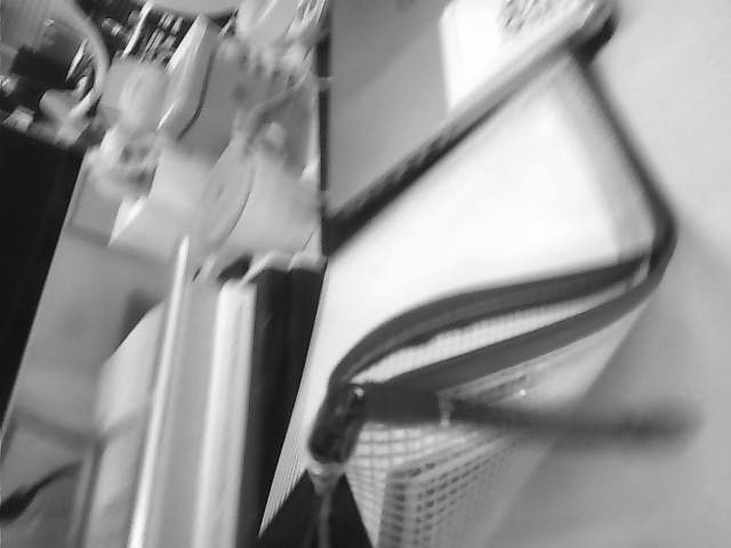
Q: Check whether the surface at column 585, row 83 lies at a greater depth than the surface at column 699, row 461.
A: Yes
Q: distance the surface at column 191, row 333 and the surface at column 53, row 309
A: Around 10.7 inches
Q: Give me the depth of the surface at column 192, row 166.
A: Around 20.2 inches
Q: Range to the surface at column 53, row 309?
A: Around 22.0 inches
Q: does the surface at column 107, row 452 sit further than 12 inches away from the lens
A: Yes
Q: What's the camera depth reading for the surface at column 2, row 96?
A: Around 149.3 inches
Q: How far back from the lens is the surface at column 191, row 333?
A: Around 15.1 inches
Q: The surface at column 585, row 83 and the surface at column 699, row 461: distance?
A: Around 7.7 inches
